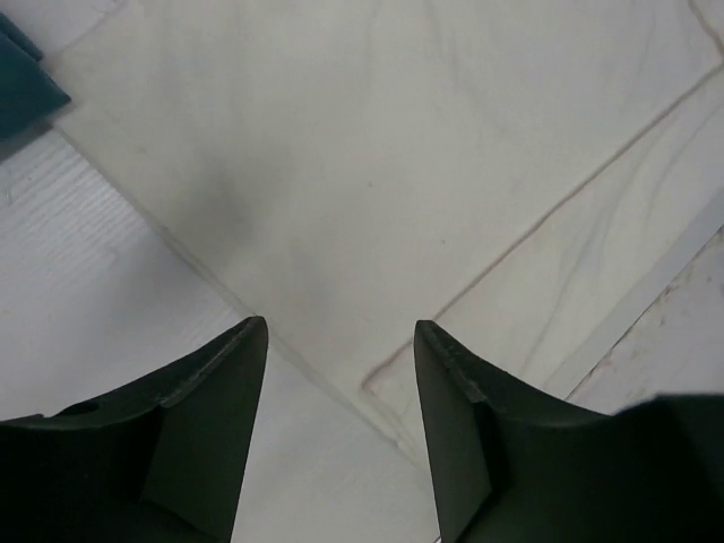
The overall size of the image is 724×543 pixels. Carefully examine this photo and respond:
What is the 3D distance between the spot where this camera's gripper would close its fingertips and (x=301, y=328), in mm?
133

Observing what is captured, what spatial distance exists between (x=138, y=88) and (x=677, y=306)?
46.4cm

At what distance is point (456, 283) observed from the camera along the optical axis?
312 mm

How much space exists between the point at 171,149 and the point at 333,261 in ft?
0.361

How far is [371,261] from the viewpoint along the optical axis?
0.285 m

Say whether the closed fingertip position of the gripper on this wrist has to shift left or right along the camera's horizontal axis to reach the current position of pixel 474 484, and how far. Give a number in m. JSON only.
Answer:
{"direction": "right", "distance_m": 0.026}

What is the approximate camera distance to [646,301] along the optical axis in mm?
389

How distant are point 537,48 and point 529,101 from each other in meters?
0.034

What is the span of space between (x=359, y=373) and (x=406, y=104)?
6.94 inches

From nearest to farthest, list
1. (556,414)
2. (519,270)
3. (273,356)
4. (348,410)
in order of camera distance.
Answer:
(556,414) → (273,356) → (348,410) → (519,270)

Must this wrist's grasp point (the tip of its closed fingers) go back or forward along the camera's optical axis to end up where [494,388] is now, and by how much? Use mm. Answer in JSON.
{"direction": "back", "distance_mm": 63}

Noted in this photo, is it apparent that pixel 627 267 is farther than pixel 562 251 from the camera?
Yes

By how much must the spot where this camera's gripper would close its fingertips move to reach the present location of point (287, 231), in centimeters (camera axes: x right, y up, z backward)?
(-3.5, 4.5, -11.2)

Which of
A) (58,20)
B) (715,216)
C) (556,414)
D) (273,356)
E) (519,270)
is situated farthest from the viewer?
(715,216)

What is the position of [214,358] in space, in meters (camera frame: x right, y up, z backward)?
(-0.034, -0.019, -0.105)

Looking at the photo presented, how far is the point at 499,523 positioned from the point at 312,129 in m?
0.227

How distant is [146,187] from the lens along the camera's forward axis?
230 mm

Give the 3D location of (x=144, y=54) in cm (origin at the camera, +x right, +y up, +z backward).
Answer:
(-10.5, 11.1, -21.6)

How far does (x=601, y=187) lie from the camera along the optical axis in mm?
340

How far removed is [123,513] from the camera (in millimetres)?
63

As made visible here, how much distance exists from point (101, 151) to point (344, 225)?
136 millimetres

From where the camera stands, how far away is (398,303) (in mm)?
299

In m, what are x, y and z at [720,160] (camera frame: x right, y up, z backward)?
(0.318, 0.104, -0.382)

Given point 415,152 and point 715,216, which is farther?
point 715,216

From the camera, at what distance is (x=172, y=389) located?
0.281ft

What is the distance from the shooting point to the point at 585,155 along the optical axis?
32.7cm

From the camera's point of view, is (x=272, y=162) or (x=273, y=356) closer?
(x=272, y=162)
